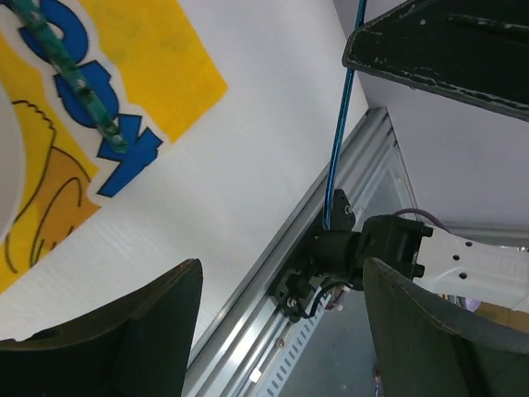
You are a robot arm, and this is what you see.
Question: how far in front of the tool tip is the plate at [2, 157], along the approach
Reply in plain English.
Answer: 9.1 cm or so.

Question: By how much, and which way, is the plate at [2, 157] off to the side of the gripper? Reply in plain English.
Answer: 17.4 cm to the left.

